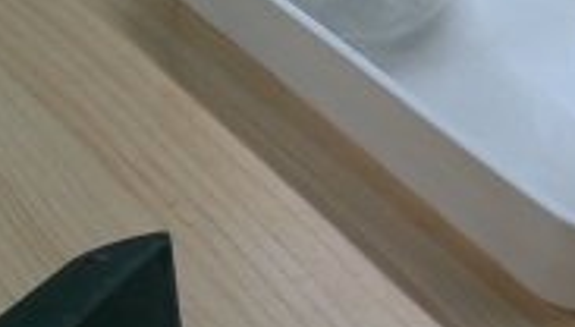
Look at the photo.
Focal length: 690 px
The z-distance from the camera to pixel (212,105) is 24.4 cm.
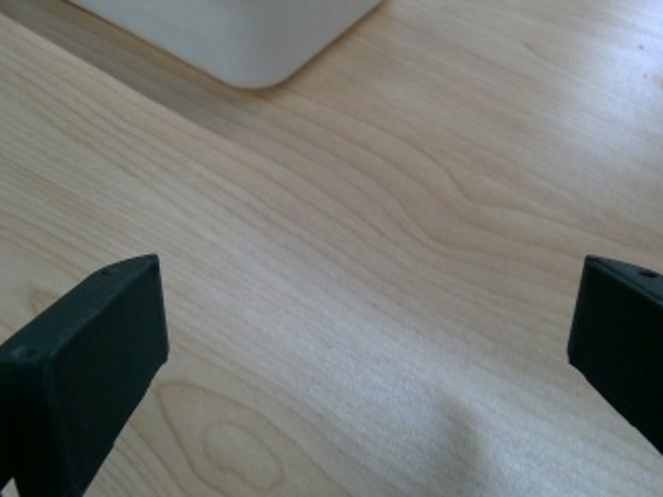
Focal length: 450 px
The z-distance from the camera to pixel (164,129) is 19.0 cm.
